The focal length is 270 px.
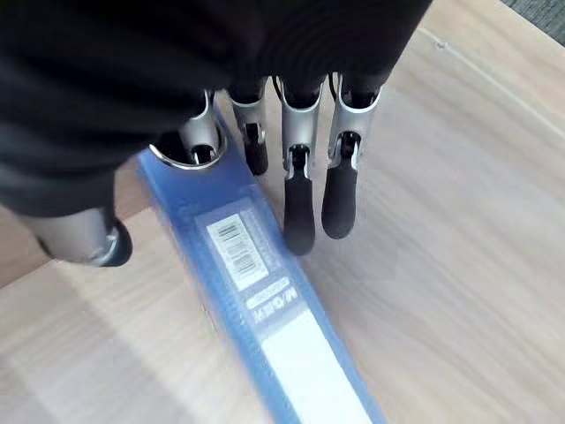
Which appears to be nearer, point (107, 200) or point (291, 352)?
point (107, 200)

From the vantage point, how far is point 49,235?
7.6cm

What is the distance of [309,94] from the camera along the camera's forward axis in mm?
113

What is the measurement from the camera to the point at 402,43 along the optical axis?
0.206 feet

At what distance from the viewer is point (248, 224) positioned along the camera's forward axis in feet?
0.474

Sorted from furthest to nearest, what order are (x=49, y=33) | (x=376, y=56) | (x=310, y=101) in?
(x=310, y=101), (x=376, y=56), (x=49, y=33)

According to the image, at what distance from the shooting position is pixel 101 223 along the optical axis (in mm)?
83

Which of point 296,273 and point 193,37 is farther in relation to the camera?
point 296,273

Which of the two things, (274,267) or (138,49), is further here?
(274,267)

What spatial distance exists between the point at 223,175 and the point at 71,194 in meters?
0.080

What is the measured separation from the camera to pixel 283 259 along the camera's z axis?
0.145 meters

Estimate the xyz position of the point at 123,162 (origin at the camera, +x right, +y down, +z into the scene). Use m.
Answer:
(-0.037, -0.015, 0.065)

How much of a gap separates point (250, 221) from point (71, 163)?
3.70 inches

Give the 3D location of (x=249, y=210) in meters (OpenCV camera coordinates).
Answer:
(-0.014, -0.007, 0.145)

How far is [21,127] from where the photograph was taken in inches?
1.85

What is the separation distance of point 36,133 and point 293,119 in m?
0.097

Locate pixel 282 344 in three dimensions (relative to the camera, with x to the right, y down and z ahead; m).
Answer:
(0.004, 0.062, 0.139)

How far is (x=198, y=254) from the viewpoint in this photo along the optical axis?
0.134 m

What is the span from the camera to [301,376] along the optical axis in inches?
5.39

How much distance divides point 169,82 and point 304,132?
0.281ft

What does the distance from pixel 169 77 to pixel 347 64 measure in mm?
40

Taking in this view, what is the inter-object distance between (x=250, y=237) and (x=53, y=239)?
0.275ft

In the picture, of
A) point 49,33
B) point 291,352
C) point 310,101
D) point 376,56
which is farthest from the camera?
point 291,352
